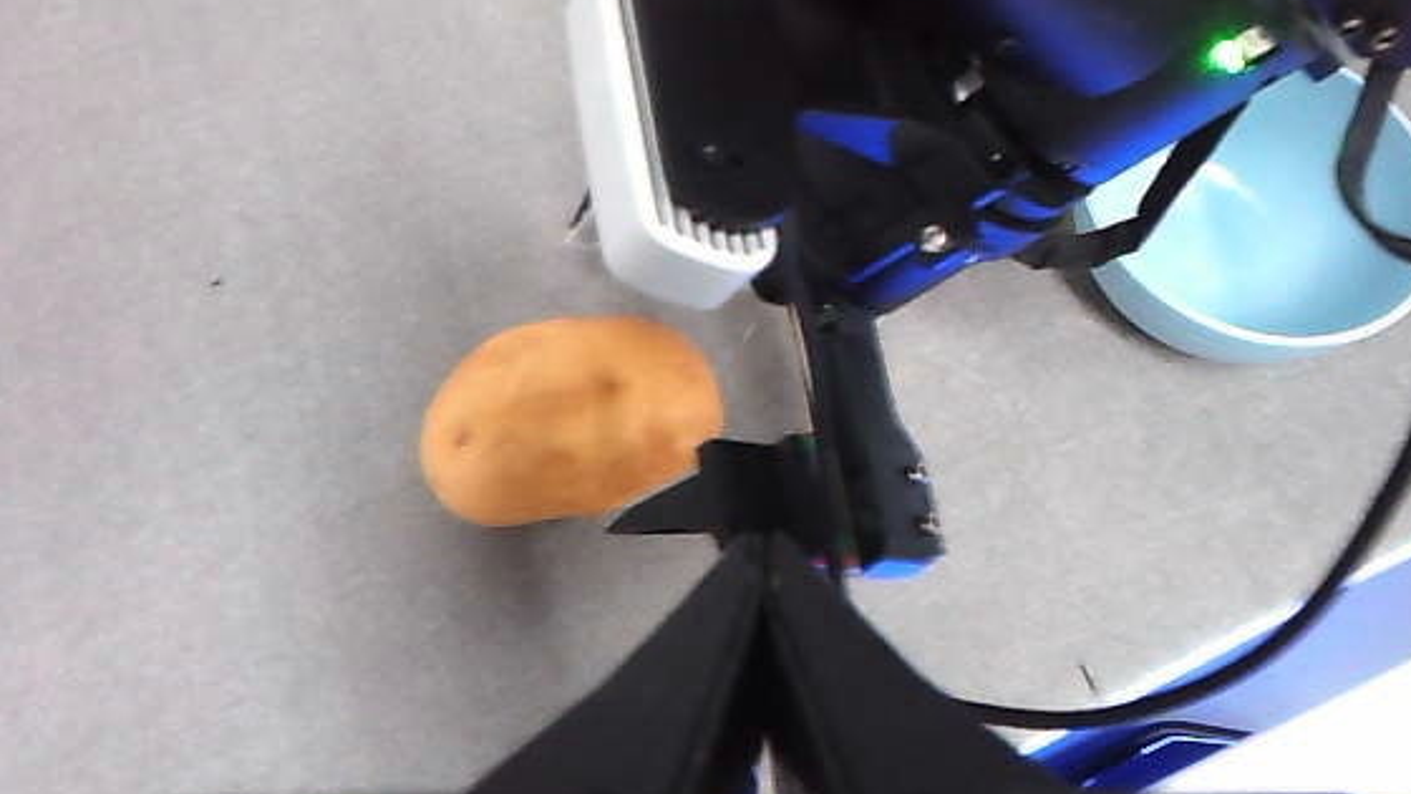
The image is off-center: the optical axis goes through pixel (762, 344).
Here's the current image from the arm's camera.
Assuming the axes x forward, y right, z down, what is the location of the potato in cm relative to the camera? (33.3, -5.6, 2.1)
